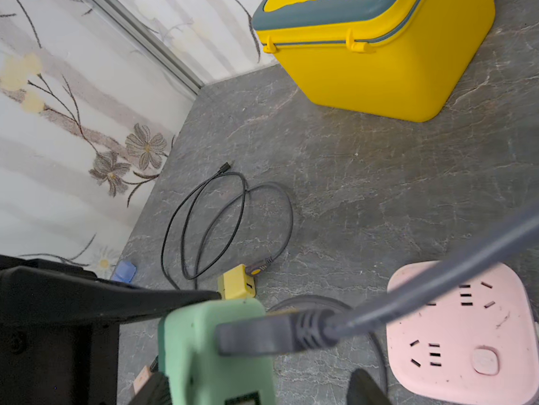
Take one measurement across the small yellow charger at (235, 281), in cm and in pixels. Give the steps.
Physical size ≈ 4.8 cm
Edges: (218, 283), (254, 280)
Size in pixels = √((254 − 218)² + (283 − 280)²) = 36 px
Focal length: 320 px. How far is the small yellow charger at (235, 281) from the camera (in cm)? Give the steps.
Distance = focal length × physical size / size in pixels = 320 × 4.8 / 36 = 42.7 cm
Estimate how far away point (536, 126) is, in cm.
28.7
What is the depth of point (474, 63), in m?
0.351
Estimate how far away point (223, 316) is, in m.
0.095
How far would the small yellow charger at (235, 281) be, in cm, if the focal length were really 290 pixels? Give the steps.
Distance = focal length × physical size / size in pixels = 290 × 4.8 / 36 = 38.7 cm
